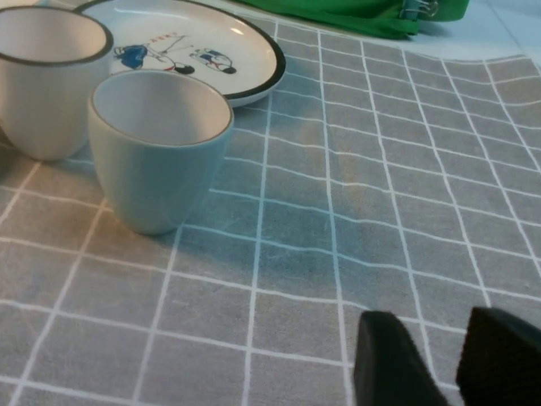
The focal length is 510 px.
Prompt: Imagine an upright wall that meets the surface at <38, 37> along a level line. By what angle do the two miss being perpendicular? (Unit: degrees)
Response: about 61°

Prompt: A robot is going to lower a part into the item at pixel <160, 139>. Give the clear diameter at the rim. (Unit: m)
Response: about 0.068 m

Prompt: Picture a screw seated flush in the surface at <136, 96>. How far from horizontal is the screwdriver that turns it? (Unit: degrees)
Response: about 13°

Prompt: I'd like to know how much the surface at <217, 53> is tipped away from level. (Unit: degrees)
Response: about 2°

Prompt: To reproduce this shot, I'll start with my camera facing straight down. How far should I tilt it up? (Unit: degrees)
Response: about 50°

